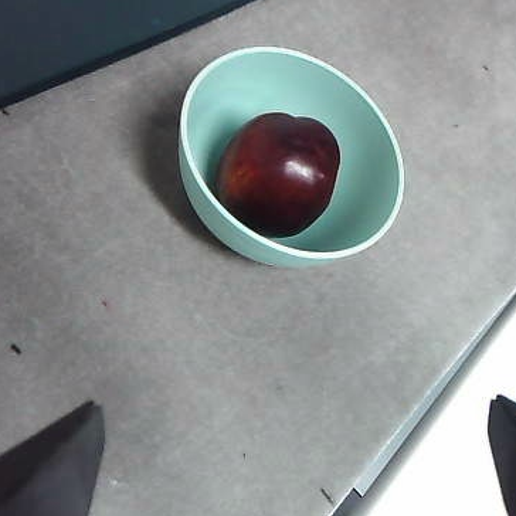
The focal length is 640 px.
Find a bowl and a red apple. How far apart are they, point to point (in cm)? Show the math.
Bowl: pixel (251, 82), depth ≈ 35.1 cm
Red apple: pixel (279, 162), depth ≈ 31.2 cm
Offset in the image plane ≈ 5.2 cm
Depth offset = 35.1 − 31.2 = 3.9 cm
Total distance = √(offset in the image plane² + depth offset²) = √(5.2² + 3.9²) = 6.5 cm
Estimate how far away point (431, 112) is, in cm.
45.5
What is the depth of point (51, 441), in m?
0.104
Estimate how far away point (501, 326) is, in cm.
40.4
